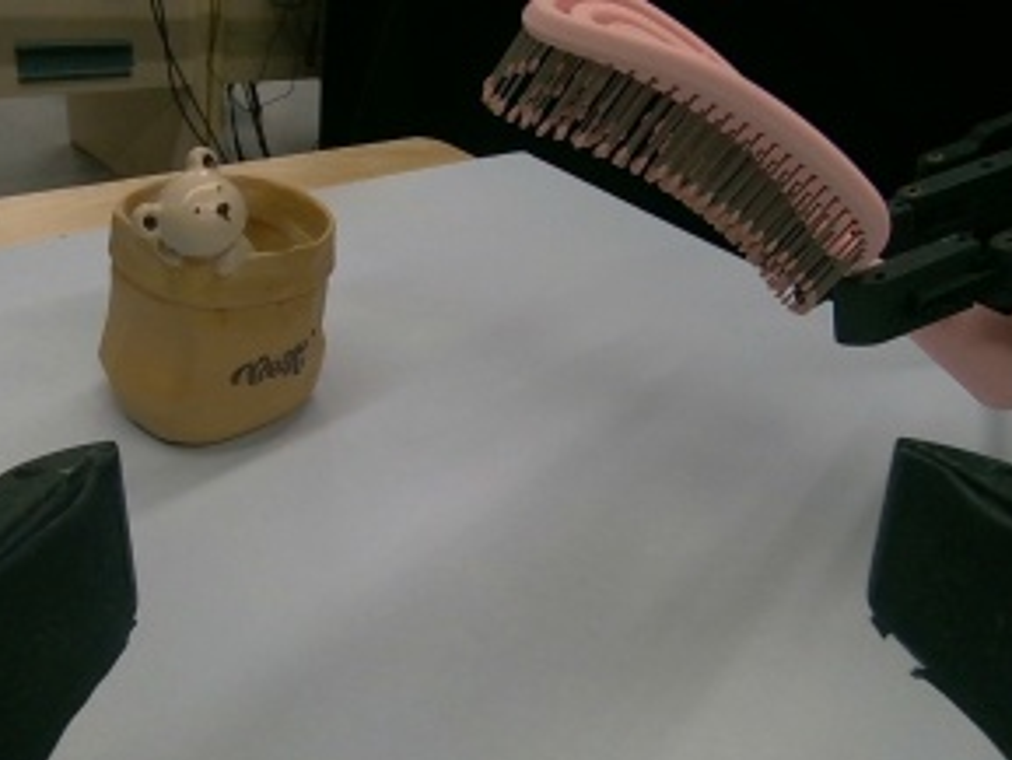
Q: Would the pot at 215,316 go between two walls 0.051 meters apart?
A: No
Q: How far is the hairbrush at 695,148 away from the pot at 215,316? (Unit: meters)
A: Estimated: 0.154 meters.
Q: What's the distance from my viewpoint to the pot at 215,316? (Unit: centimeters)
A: It's 25.2 centimeters away.
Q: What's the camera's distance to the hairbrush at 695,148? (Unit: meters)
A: Roughly 0.193 meters from the viewpoint.
